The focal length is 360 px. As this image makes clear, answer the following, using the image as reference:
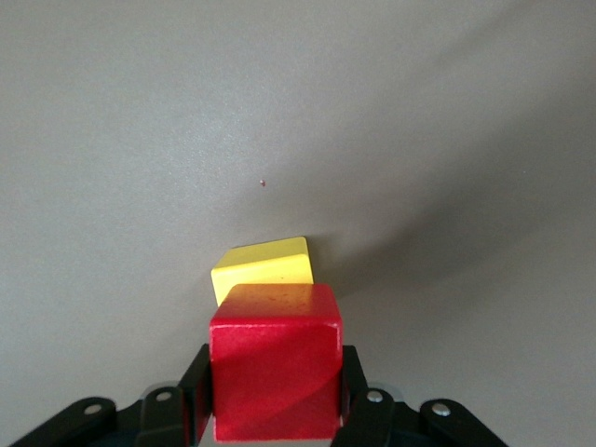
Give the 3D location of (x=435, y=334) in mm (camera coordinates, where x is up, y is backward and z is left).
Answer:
(-71, -239, -89)

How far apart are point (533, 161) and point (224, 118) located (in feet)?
0.616

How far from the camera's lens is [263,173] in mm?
216

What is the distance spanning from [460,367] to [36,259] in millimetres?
284

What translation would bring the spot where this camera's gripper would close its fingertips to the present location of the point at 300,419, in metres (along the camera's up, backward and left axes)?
(-0.009, 0.030, -0.010)

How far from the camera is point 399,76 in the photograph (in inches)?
8.16

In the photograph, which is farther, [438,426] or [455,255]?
[455,255]

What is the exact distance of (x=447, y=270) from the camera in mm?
231

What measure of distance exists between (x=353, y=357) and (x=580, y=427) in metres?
0.228

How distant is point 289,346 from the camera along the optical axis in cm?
13.1

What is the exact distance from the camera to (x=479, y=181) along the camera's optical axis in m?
0.220

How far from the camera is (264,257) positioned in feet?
0.633

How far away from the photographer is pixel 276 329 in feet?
0.426

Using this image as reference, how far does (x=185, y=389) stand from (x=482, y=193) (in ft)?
0.646

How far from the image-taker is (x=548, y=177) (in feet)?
0.725

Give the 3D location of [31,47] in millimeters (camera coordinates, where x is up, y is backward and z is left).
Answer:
(100, -199, 150)

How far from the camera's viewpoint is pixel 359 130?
0.213 meters

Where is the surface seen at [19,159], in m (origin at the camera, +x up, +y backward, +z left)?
(0.040, -0.210, 0.166)

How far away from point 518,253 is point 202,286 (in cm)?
20.2

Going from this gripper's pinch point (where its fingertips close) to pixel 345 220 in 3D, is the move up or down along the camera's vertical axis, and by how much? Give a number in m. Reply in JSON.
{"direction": "up", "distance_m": 0.067}

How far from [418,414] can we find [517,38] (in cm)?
21.0

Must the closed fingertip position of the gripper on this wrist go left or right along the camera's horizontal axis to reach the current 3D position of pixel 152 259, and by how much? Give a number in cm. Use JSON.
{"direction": "left", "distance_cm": 8.2}

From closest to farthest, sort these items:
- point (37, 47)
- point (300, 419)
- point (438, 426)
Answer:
point (438, 426) < point (300, 419) < point (37, 47)

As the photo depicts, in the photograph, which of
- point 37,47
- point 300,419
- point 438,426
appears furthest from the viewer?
point 37,47

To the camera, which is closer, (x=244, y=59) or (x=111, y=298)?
(x=244, y=59)

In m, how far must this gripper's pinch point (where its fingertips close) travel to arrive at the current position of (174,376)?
0.111

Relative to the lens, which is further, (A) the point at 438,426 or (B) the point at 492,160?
(B) the point at 492,160
